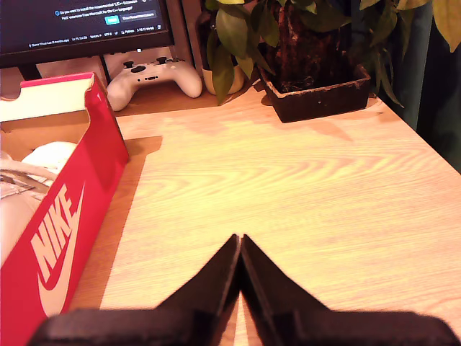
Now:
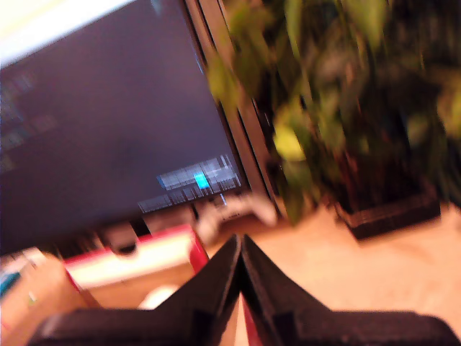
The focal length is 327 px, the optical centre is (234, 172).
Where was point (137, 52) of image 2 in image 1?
out of view
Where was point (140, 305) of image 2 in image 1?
[24, 161]
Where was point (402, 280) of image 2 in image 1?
[317, 156]
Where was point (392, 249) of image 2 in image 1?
[314, 130]
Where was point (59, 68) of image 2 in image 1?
out of view
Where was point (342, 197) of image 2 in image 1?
[275, 76]
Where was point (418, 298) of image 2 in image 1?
[329, 172]
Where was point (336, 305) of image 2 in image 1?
[248, 173]
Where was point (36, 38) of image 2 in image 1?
out of view
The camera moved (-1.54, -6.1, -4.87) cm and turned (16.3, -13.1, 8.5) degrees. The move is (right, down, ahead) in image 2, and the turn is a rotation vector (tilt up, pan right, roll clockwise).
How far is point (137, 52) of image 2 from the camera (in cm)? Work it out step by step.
In image 1: out of view, so can't triangulate
Depth ≈ 44.6 cm
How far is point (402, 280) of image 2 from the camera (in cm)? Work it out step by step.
In image 1: (317, 156)
Lens distortion: small
Corrected for the turn = (317, 156) rotated by (-16.3, 13.1, -8.5) degrees = (410, 234)
Shift in y = 234 - 280 = -46 px
Pixels from centre = 234 - 172 = 62 px
Depth = (focal length * move down - pixels from centre * move ahead) / shift = (327 * (-6.1) - 62 * (-4.87)) / (-46) = (-1994.7 - (-301.94)) / (-46) = -1692.76 / (-46) = 36.8 cm
